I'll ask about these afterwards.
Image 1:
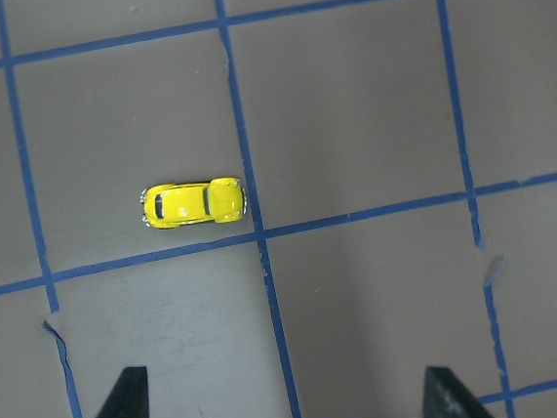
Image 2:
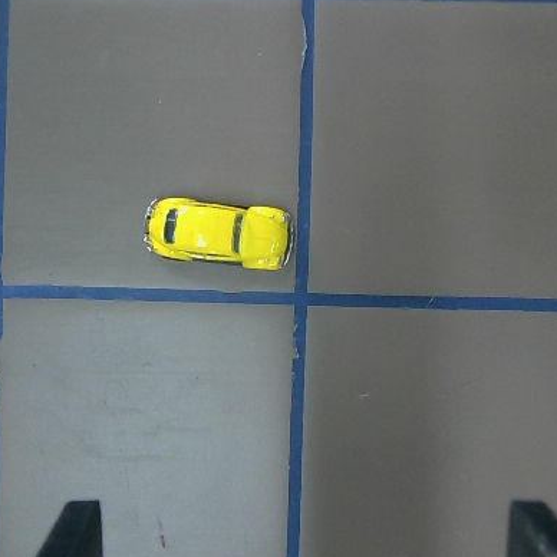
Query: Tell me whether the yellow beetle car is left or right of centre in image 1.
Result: left
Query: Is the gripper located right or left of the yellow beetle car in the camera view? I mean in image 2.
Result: right
